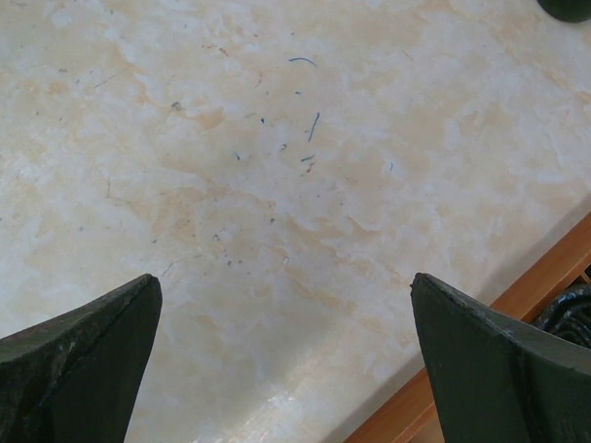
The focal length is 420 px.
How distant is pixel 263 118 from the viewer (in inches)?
12.50

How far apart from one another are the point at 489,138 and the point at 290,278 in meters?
0.194

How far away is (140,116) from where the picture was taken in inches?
12.11

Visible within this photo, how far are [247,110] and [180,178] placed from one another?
0.235ft

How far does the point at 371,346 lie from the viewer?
0.299 m

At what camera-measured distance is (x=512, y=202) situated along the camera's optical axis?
0.329m

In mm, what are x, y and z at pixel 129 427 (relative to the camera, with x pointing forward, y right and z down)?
(274, -110, 136)

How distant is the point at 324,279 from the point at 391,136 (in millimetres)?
122

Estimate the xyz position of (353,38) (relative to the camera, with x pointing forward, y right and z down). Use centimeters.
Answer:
(33.6, 4.7, -14.6)

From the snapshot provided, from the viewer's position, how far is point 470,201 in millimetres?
325

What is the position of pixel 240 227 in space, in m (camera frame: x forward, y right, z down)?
(0.303, -0.039, 0.004)

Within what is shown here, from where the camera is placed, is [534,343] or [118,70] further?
[118,70]

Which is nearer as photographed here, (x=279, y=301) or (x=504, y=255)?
(x=279, y=301)

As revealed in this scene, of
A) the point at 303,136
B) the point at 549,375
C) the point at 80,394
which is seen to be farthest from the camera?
the point at 303,136

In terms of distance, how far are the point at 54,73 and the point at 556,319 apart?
0.377 m

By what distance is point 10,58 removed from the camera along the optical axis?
0.304 m

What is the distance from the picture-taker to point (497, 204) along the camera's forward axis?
0.327 metres

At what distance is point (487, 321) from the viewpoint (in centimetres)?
9.8

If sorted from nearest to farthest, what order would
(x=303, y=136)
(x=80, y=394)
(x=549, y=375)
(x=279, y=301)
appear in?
1. (x=549, y=375)
2. (x=80, y=394)
3. (x=279, y=301)
4. (x=303, y=136)

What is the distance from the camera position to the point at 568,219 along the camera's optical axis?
0.332 m

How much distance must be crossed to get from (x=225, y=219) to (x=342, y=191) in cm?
8.8

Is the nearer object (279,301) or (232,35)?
(279,301)
